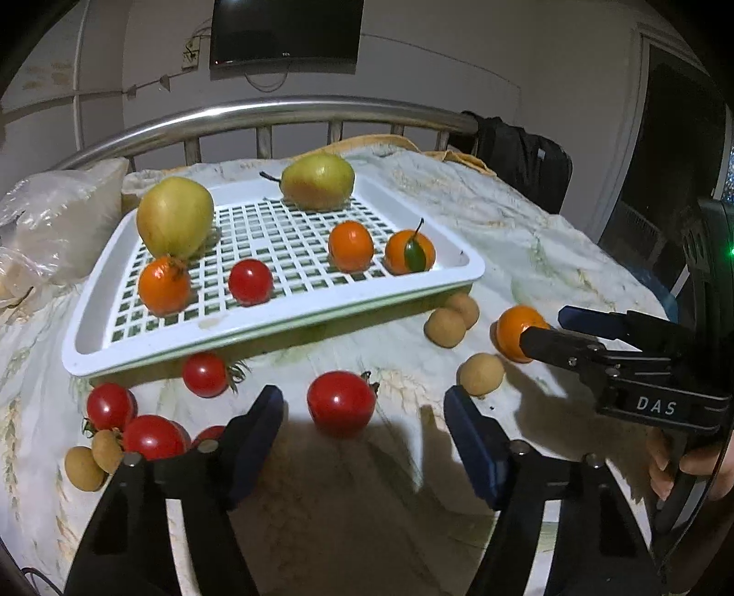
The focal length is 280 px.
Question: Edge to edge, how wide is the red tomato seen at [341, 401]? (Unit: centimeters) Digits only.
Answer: 3.2

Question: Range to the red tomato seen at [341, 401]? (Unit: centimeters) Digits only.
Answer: 12.1

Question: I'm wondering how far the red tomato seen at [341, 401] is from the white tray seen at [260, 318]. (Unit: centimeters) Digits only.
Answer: 5.8

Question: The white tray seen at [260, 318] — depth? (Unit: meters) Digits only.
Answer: 0.136

